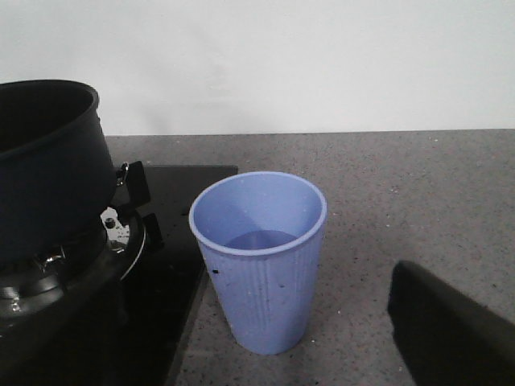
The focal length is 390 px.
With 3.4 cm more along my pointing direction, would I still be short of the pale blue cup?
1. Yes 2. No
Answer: 1
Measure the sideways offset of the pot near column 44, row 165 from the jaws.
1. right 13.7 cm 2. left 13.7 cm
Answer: 2
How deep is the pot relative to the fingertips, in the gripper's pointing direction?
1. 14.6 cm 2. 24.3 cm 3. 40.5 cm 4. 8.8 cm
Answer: 1
